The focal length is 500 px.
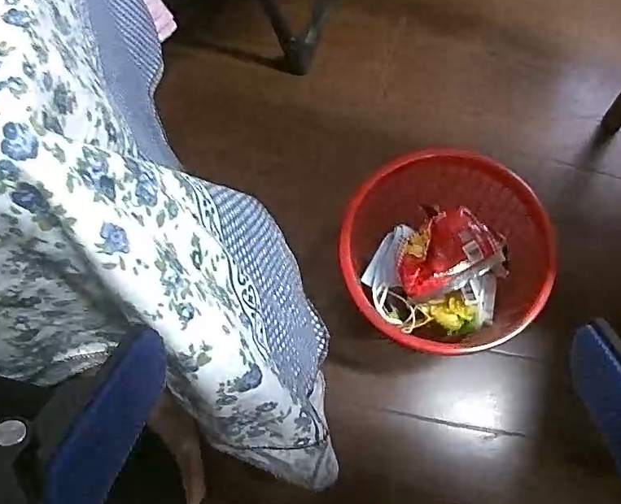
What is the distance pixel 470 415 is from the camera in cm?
56.7

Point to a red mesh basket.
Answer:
(518,200)

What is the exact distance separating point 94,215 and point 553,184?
0.656 meters

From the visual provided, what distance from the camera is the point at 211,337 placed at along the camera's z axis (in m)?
0.225

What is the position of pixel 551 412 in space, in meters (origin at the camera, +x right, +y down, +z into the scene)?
(0.294, 0.211, 0.556)

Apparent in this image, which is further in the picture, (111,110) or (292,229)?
(292,229)

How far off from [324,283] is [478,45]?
0.480 meters

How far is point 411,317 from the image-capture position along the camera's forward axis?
523 millimetres

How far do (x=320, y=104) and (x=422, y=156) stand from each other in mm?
297

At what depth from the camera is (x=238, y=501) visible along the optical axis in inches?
21.84

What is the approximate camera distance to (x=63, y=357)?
0.318 meters

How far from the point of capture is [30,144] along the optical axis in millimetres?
151

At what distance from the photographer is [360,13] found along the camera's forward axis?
79.6 cm

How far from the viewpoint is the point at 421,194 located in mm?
539

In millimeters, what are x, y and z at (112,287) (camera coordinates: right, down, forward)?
(-77, 15, 186)

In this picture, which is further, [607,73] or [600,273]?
[607,73]

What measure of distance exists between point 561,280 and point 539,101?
0.299 metres

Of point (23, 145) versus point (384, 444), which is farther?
point (384, 444)
